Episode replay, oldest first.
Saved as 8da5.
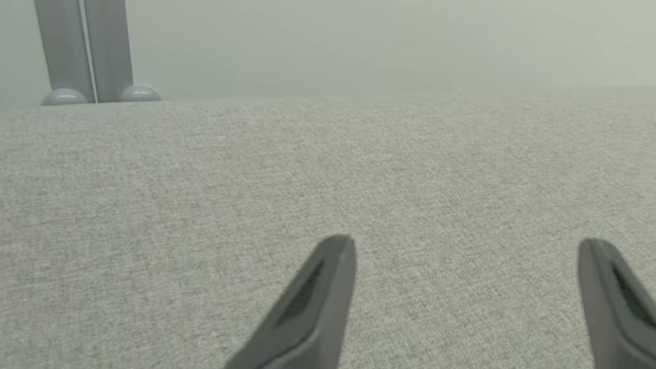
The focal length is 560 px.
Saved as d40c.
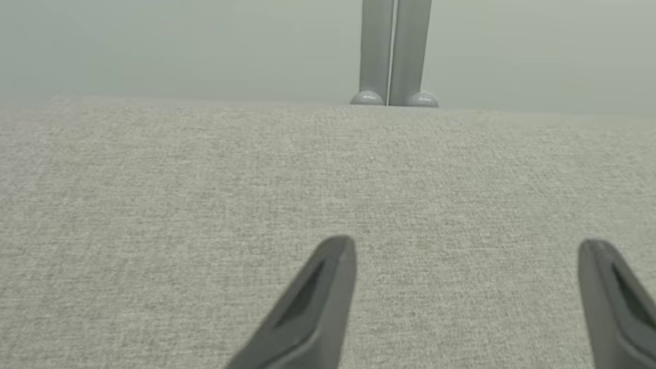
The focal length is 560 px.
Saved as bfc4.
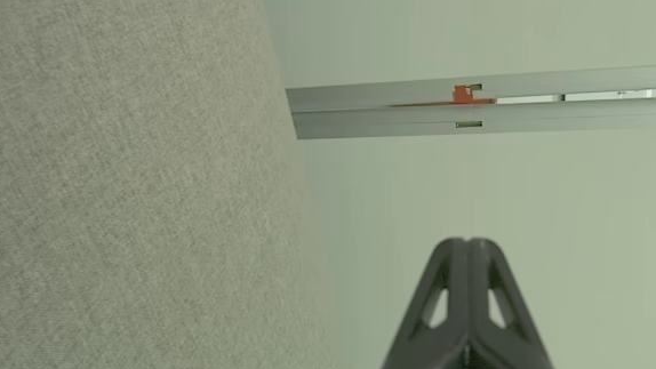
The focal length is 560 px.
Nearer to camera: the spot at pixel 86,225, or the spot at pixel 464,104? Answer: The spot at pixel 86,225
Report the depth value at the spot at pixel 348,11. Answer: 0.705 meters
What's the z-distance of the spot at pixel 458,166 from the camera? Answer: 0.754 meters
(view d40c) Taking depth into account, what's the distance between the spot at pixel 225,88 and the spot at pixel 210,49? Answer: 0.045 meters
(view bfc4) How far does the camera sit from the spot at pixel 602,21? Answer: 0.626 meters
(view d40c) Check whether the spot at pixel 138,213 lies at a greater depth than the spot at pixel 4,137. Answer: No
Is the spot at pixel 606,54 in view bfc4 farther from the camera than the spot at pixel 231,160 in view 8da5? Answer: Yes
